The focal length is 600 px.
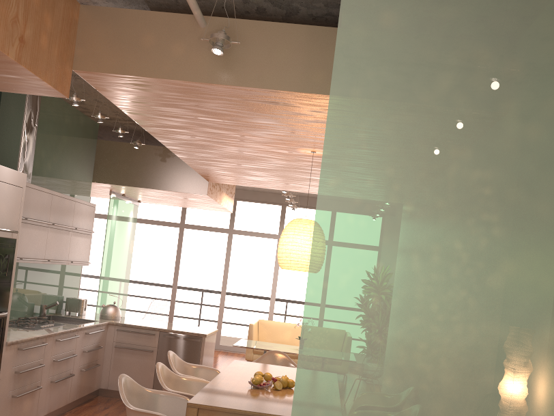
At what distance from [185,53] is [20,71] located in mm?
936

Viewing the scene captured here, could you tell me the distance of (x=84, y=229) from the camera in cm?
690

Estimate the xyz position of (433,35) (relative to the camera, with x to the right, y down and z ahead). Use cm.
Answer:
(64, -69, 252)

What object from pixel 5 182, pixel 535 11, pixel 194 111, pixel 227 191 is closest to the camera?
pixel 535 11

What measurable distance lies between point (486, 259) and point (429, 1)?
1074 mm

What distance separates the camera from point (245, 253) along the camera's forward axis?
12.3 meters

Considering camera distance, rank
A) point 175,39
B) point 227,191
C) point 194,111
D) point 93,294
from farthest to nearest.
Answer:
point 93,294 > point 227,191 > point 194,111 > point 175,39

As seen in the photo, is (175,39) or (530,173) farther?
(175,39)

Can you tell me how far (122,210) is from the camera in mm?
9448

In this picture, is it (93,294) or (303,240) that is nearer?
(303,240)

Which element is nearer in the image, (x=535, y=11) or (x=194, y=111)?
(x=535, y=11)

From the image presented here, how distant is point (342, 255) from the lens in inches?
96.3

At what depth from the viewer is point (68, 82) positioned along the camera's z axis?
371 cm

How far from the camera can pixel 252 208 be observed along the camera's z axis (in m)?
12.3

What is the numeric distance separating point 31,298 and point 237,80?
4.29 metres

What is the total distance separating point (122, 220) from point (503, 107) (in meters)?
7.80

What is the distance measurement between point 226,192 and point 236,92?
18.4 ft

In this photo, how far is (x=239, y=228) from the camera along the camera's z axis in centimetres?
1233

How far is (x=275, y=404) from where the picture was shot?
411 cm

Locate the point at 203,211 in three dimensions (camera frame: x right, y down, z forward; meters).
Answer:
(-1.50, 0.08, 12.43)

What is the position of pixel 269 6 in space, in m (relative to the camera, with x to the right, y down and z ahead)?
(-0.05, -1.27, 3.97)

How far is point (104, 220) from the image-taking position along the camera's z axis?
12.6m

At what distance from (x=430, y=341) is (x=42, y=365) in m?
4.22
